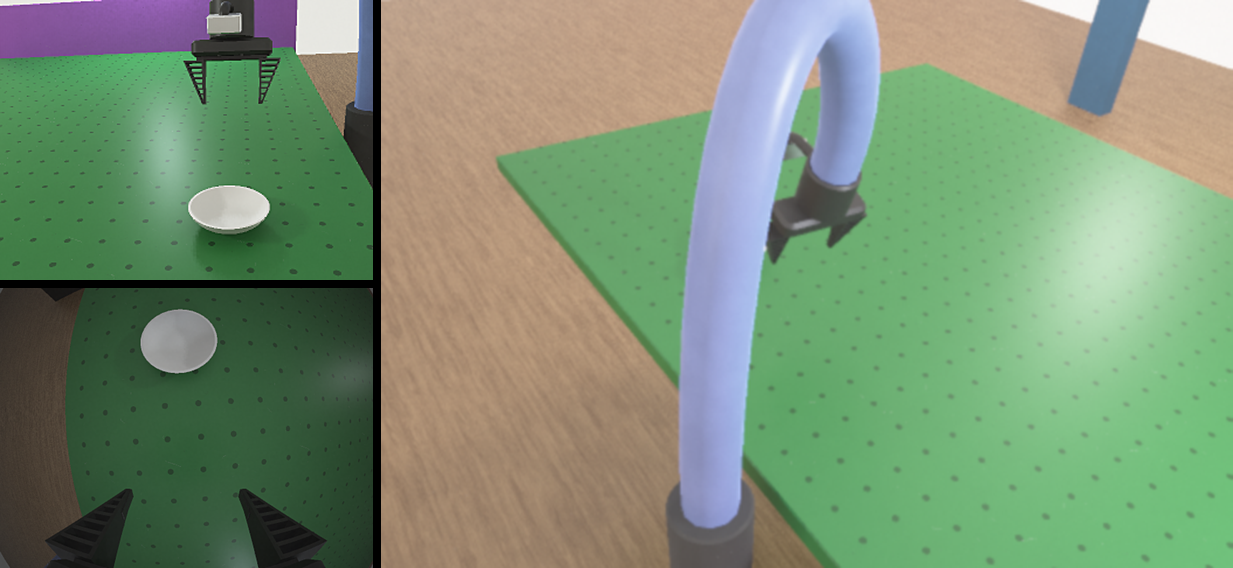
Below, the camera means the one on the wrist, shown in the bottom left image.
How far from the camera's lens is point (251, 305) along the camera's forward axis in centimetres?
21.5

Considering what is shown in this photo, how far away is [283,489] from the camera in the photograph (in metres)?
0.219

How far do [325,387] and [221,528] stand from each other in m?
0.307

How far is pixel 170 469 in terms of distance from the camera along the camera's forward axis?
22.0 cm

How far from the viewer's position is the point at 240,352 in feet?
0.712

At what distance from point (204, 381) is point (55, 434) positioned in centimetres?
131.0

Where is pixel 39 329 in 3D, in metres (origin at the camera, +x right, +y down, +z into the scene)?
(-1.526, -1.024, 0.987)

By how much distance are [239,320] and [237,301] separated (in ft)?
0.154

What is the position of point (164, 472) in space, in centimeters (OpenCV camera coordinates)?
(-3.1, 6.2, 22.0)

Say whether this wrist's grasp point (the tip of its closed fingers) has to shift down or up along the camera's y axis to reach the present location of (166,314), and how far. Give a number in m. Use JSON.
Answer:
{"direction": "up", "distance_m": 0.214}

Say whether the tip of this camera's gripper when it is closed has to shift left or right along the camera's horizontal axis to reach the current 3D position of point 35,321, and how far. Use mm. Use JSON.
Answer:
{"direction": "left", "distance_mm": 1685}

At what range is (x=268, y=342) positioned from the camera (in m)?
0.216

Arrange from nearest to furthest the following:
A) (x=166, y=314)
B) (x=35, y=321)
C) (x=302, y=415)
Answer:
1. (x=166, y=314)
2. (x=302, y=415)
3. (x=35, y=321)

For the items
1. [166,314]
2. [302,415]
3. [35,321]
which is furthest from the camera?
[35,321]

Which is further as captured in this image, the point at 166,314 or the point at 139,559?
the point at 139,559

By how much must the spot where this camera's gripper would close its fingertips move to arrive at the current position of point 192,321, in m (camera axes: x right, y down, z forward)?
(0.009, -0.207, 0.088)

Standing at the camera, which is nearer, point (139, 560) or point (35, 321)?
point (139, 560)

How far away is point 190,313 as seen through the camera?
0.196 metres

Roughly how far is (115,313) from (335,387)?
428 mm

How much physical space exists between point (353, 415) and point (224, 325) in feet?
1.052

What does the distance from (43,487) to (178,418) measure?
1588mm

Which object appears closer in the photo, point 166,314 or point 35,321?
point 166,314

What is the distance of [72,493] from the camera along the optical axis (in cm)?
99.9

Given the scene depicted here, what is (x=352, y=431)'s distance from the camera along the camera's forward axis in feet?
0.707

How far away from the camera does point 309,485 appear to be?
0.218 meters

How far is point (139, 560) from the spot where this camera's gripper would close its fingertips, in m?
0.237

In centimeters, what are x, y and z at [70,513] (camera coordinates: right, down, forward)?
(-98.1, 72.5, 100.2)
